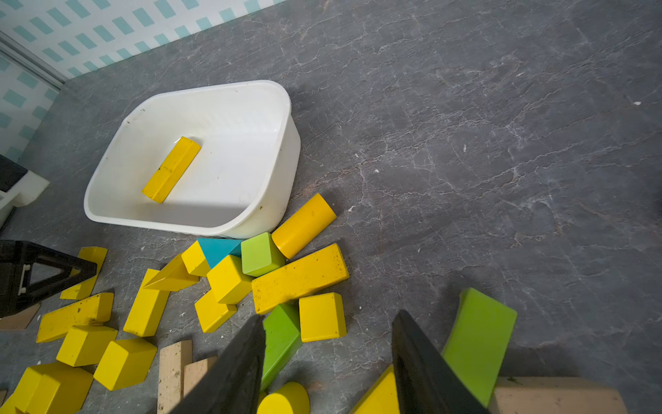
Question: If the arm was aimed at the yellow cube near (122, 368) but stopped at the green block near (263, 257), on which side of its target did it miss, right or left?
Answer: Right

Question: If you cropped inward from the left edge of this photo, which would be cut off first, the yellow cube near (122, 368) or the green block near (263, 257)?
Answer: The yellow cube

